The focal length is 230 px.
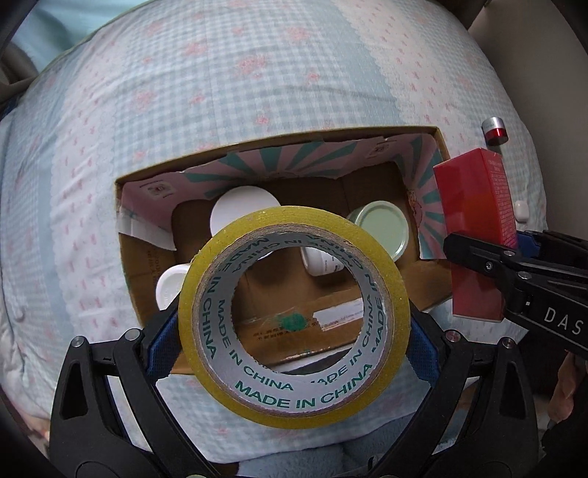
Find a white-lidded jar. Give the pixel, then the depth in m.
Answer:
[242, 207], 0.202 m

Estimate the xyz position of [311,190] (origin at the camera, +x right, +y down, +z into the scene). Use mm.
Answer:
(20, -40, 262)

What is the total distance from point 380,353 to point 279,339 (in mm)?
122

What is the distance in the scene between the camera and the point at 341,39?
28.6 cm

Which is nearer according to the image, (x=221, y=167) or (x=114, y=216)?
(x=221, y=167)

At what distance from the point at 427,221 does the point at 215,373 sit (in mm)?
264

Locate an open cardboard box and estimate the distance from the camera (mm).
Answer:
(280, 141), 171 mm

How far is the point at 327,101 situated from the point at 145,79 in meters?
0.295

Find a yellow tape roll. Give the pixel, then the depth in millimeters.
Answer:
(294, 397), 81 millimeters

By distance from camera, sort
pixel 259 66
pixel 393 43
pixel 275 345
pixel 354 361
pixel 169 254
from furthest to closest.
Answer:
pixel 393 43
pixel 259 66
pixel 169 254
pixel 275 345
pixel 354 361

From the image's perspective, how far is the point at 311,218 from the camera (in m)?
0.087

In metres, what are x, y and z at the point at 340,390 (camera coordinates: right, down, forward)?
(0.020, 0.074, 0.080)

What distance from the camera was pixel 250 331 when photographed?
0.675ft

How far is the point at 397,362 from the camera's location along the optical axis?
0.075 metres

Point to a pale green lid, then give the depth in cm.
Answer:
[382, 228], 23.1 cm

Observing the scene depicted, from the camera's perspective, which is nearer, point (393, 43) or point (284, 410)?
point (284, 410)

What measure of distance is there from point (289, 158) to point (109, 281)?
290 mm

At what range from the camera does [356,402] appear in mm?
72

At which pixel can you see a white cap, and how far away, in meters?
(169, 288), 0.140 meters

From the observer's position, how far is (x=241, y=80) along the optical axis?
0.264 m

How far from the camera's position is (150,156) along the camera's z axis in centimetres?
24.6

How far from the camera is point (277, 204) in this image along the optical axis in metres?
0.208
